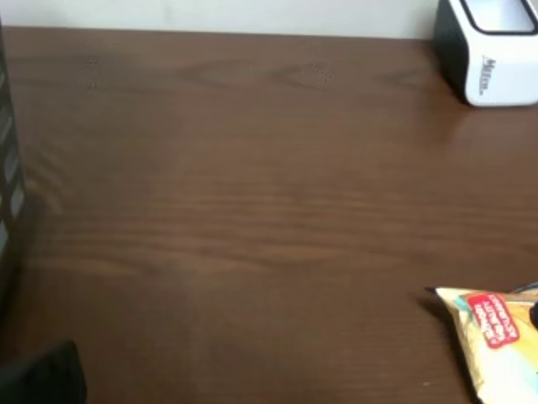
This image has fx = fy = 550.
is the white barcode scanner located at (493, 42) on the gripper's right side
Reply YES or NO. -> YES.
What forward distance along the gripper's pointing direction separates the fingertips from the white barcode scanner located at (493, 42)? Measure in millimetres. No need to be exact. -> 411 mm or so.
